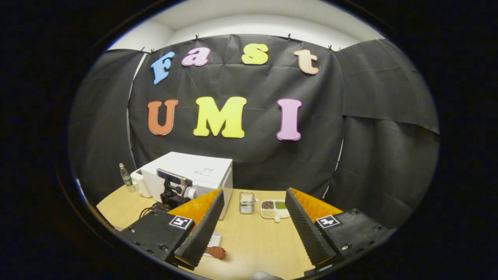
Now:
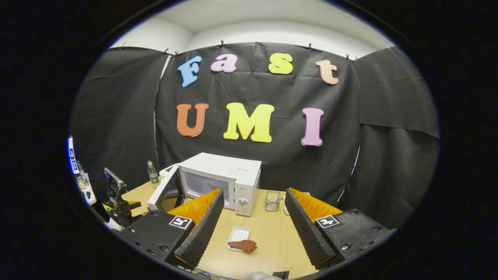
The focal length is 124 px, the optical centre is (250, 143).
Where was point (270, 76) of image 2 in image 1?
[243, 67]
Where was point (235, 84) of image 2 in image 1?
[205, 77]
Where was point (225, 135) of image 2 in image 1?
[195, 132]
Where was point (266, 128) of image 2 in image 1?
[238, 122]
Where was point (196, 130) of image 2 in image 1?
[166, 128]
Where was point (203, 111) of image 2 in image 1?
[172, 108]
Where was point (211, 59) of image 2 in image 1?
[183, 54]
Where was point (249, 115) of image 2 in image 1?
[219, 109]
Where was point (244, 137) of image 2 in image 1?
[215, 133]
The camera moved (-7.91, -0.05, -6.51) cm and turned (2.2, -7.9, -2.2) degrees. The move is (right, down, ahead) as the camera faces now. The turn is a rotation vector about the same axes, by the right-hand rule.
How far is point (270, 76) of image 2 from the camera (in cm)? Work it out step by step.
Match in image 1: (243, 67)
Lens distortion: too large to triangulate
Depth ≈ 77.4 cm
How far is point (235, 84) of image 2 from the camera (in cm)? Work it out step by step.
Match in image 1: (205, 77)
Lens distortion: too large to triangulate
Depth ≈ 82.7 cm
